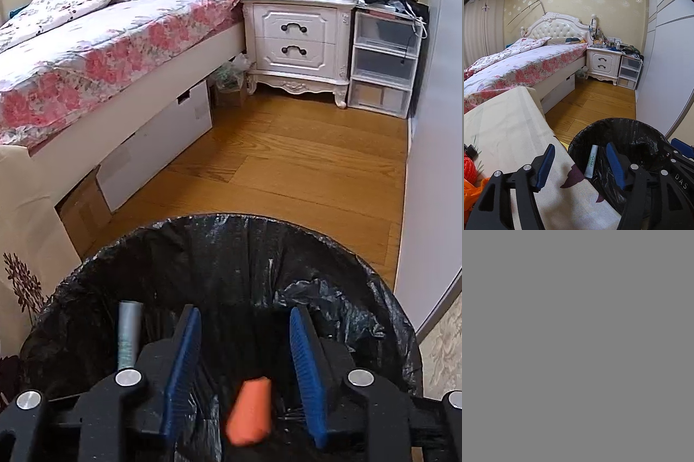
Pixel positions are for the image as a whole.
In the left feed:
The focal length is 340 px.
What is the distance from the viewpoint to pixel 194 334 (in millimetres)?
101

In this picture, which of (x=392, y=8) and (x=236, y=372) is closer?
(x=236, y=372)

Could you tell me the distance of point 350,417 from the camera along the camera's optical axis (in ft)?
0.21

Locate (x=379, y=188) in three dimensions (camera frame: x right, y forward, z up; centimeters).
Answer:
(53.5, 112.3, 15.2)

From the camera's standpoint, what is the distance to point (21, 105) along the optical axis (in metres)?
0.64

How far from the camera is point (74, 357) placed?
0.812 feet

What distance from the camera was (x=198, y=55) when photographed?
123.3 centimetres

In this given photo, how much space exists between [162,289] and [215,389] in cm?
9.7

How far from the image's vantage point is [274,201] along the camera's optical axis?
112.7 centimetres

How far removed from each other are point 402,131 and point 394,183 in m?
0.43

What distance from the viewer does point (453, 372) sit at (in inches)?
10.58

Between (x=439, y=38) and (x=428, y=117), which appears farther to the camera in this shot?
(x=428, y=117)

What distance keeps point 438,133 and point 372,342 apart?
0.70m

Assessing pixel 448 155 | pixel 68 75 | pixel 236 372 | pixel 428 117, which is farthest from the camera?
pixel 428 117

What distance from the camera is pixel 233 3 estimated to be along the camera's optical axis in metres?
1.31

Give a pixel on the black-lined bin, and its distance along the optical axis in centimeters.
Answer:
(376, 295), 20.5 centimeters

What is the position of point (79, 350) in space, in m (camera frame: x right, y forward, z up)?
(-0.129, 0.253, -0.101)

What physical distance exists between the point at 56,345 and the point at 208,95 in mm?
1337
